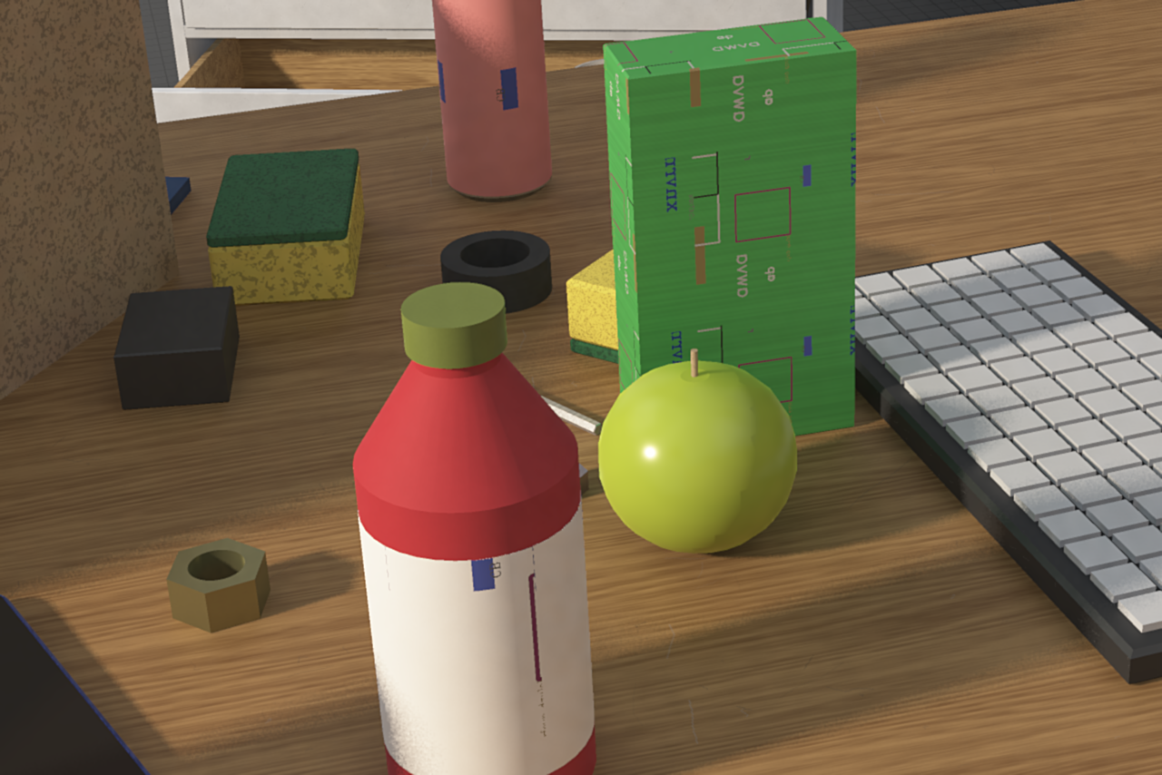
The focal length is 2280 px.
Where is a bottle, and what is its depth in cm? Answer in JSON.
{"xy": [475, 555], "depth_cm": 66.1}
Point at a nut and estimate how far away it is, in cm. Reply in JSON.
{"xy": [219, 584], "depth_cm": 80.7}
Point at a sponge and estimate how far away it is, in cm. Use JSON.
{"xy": [288, 226], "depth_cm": 103.5}
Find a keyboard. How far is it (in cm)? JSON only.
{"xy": [1034, 424], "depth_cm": 87.9}
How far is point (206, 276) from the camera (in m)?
1.08
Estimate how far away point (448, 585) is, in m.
0.67
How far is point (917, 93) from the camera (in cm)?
124.0
